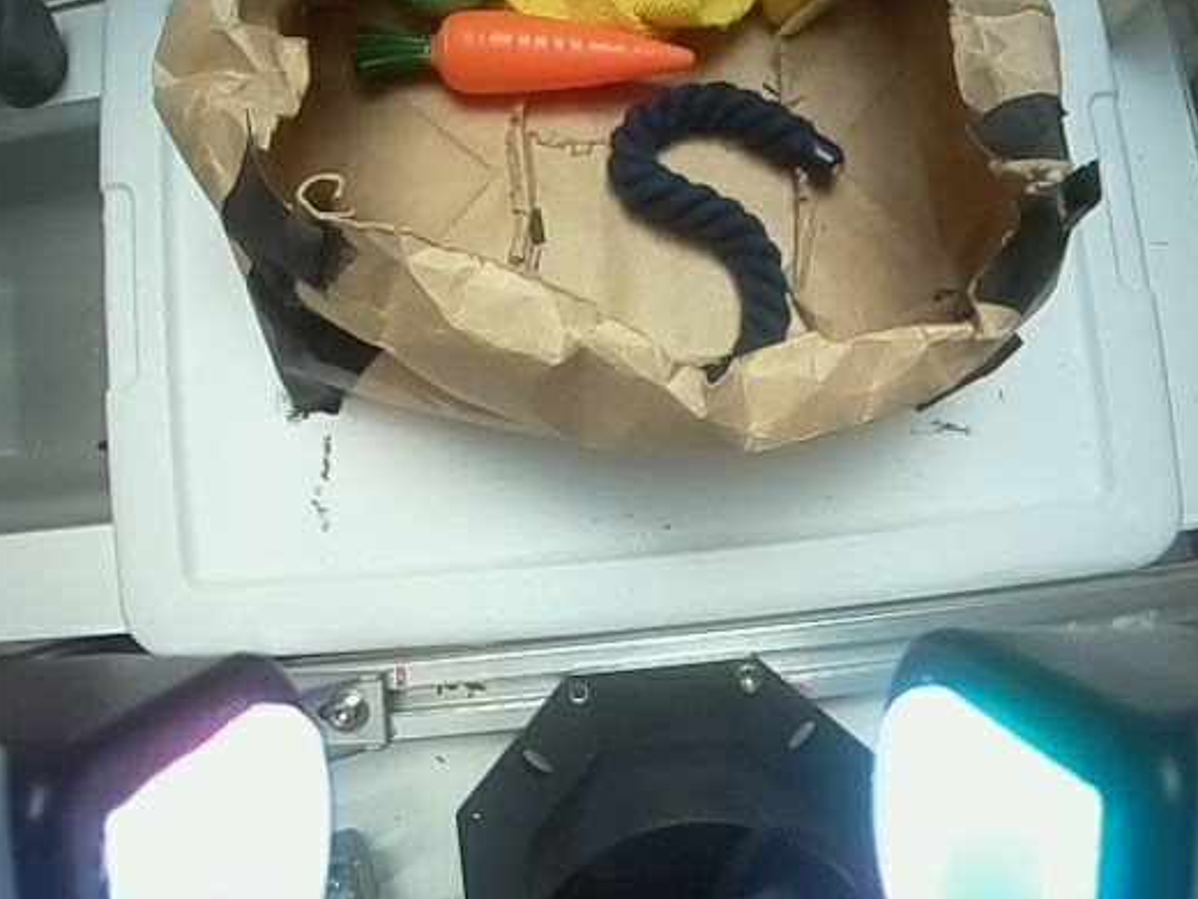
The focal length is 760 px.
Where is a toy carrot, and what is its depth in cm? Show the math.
Pixel: (560, 56)
Endpoints: (351, 53), (692, 53)
Size in the image = 692 − 351 = 341 px
Actual size ≈ 12.5 cm
Depth = focal length × actual size / size in the image = 760 × 12.5 / 341 = 27.9 cm
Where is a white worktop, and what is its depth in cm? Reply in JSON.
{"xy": [641, 529], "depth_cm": 30.4}
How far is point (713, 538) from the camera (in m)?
0.303
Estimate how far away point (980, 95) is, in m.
0.193
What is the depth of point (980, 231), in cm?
25.7
